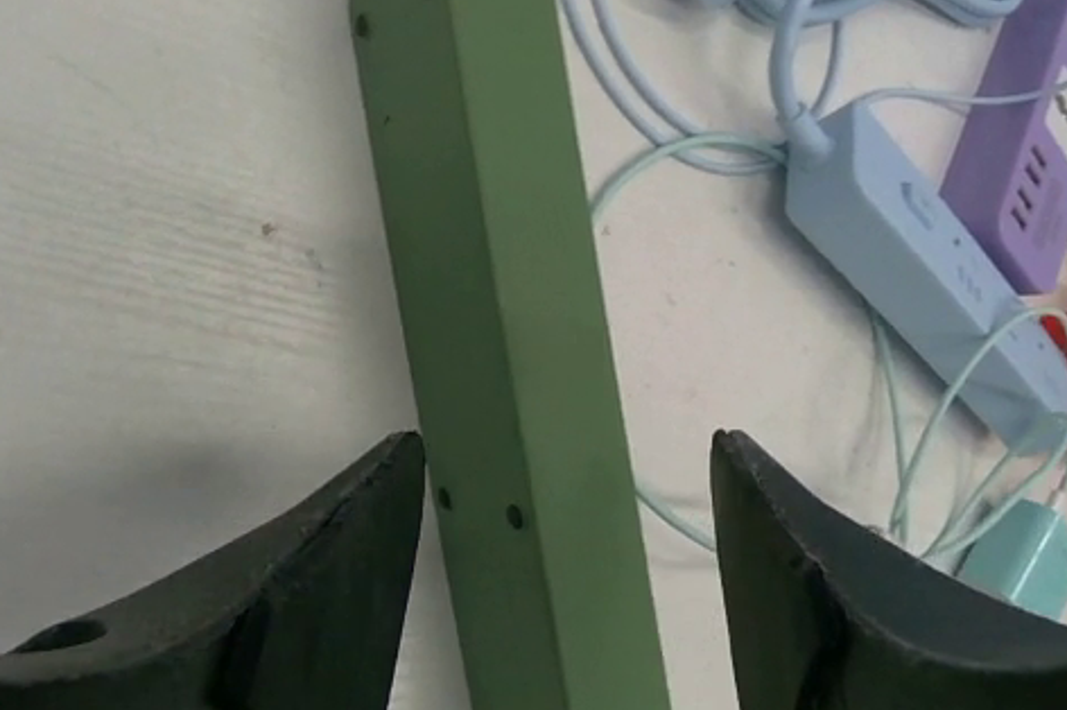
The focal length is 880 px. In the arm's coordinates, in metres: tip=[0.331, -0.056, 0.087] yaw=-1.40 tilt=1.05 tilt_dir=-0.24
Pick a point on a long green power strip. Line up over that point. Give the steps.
Long green power strip: pixel (455, 23)
Spot straight below the gripper: (388, 418)
Error right in the image ~ -0.006 m, after correcting for the viewing angle (in raw pixels, the point is right of the landing spot)
Error up in the image ~ 0.081 m
Image right, in the arm's axes = (cos(yaw), sin(yaw)) = (cos(-1.40), sin(-1.40)) = (0.170, -0.985)
Image up, in the arm's axes = (-sin(yaw), cos(yaw)) = (0.985, 0.170)
Move = error right * image right + error up * image up = -0.006 * (0.170, -0.985) + 0.081 * (0.985, 0.170) = (0.079, 0.020) m
New position = tip + move = (0.331, -0.056) + (0.079, 0.020) = (0.410, -0.036) m
Length of the move = sqrt(0.079**2 + 0.020**2) = 0.081 m
Lined up before moving (within 0.02 m)? 0.081 >= 0.02, so no
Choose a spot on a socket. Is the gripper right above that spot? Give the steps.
Socket: pixel (1022, 154)
Spot straight below the gripper: (388, 418)
Error right in the image ~ 0.243 m
Error up in the image ~ 0.095 m
Image right, in the arm's axes = (cos(yaw), sin(yaw)) = (cos(-1.40), sin(-1.40)) = (0.170, -0.985)
Image up, in the arm's axes = (-sin(yaw), cos(yaw)) = (0.985, 0.170)
Move = error right * image right + error up * image up = 0.243 * (0.170, -0.985) + 0.095 * (0.985, 0.170) = (0.135, -0.223) m
New position = tip + move = (0.331, -0.056) + (0.135, -0.223) = (0.466, -0.279) m
Length of the move = sqrt(0.135**2 + (-0.223)**2) = 0.261 m
Lined up (within 0.02 m)? 0.261 >= 0.02, so no
